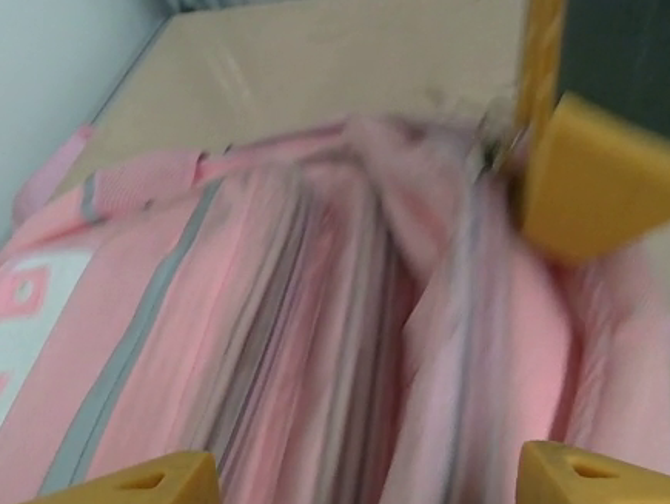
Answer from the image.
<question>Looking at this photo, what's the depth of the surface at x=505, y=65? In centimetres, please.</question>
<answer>~44.5 centimeters.</answer>
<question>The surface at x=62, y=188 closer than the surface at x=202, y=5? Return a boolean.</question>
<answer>True</answer>
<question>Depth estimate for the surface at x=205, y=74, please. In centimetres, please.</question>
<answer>~56.5 centimeters.</answer>
